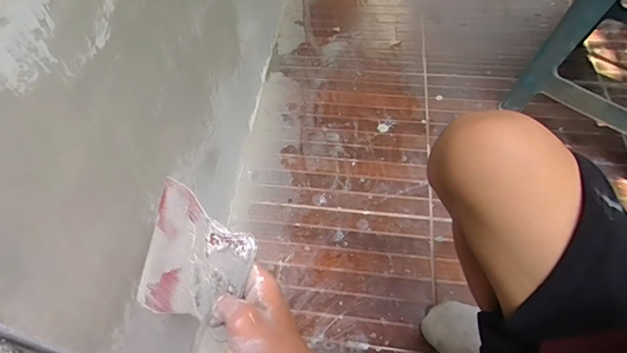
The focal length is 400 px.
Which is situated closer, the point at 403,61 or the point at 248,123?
the point at 248,123

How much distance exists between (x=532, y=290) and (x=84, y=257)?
38.7 centimetres

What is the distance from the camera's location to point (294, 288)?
0.679m

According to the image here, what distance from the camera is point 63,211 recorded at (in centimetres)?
33.5

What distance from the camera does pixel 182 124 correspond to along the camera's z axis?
0.543m

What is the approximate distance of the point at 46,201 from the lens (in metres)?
0.314

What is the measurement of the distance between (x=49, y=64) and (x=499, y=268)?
398 millimetres

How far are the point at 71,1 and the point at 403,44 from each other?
0.856m

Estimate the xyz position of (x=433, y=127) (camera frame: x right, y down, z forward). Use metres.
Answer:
(0.263, -0.107, 0.875)

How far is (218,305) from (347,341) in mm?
376

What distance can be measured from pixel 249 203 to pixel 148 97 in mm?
353

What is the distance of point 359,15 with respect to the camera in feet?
3.682

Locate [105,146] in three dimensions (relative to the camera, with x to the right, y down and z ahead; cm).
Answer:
(-20.1, -2.9, 38.7)

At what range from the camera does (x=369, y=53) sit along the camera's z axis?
1.027 meters

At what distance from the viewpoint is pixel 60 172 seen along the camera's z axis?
0.329 metres

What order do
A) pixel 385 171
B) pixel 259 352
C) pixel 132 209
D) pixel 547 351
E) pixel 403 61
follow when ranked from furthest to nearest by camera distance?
pixel 403 61
pixel 385 171
pixel 132 209
pixel 547 351
pixel 259 352

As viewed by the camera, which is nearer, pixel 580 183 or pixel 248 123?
pixel 580 183

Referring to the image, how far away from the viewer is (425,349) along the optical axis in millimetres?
622

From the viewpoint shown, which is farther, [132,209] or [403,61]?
[403,61]

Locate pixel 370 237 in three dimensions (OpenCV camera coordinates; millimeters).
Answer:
(103, 111, 726)

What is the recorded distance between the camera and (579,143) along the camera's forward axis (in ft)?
2.715

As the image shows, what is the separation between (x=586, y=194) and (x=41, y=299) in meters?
0.425

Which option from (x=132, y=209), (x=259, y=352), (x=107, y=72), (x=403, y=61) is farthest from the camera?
(x=403, y=61)
